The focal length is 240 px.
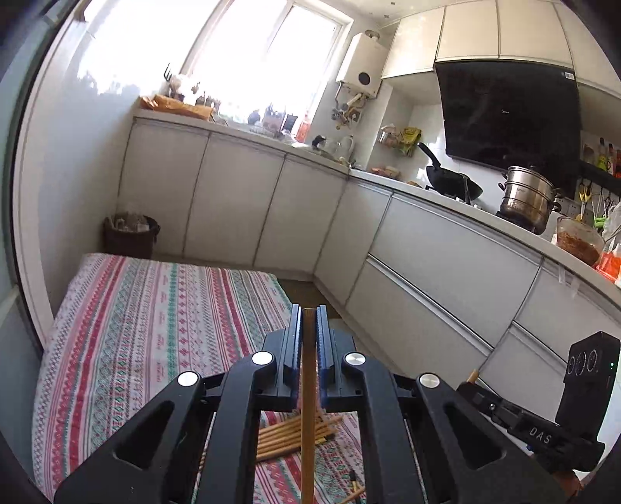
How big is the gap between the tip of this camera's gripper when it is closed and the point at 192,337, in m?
0.392

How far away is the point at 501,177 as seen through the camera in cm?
98.6

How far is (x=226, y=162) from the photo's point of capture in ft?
3.378

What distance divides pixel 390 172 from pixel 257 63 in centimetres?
131.7

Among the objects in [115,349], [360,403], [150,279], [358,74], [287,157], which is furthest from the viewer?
[358,74]

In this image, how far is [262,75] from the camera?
140.5 cm

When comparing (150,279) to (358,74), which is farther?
(358,74)

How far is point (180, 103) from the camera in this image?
979 mm

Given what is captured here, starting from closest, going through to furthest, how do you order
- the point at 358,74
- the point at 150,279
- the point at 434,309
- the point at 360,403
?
the point at 360,403
the point at 150,279
the point at 434,309
the point at 358,74

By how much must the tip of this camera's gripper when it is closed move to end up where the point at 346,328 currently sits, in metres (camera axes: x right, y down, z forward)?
(0.185, 0.345, 1.042)

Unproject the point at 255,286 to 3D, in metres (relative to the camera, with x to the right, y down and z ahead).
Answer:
(-0.159, 0.096, 0.685)

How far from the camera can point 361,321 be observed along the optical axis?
112.0cm

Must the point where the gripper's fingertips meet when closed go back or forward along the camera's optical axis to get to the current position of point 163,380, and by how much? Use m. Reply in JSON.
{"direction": "forward", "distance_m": 0.167}

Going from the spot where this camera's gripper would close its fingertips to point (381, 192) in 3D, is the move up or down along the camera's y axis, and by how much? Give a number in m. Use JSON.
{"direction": "up", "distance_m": 0.334}

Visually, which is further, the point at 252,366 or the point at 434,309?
the point at 434,309

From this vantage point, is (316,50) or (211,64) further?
(316,50)

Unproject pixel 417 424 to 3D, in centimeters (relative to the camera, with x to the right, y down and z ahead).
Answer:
(3.3, 5.3, 5.5)

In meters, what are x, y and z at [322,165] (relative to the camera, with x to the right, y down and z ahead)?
(0.067, -0.481, 1.248)

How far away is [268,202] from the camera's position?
1.214 meters

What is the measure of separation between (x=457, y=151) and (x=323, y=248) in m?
1.059

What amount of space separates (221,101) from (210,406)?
1805 millimetres

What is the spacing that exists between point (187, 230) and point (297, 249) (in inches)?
25.11

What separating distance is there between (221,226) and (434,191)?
1.121 meters

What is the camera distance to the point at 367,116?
5.347 ft

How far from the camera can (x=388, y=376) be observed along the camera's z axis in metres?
0.069

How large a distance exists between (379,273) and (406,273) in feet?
0.507

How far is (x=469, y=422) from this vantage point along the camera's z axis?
44 millimetres
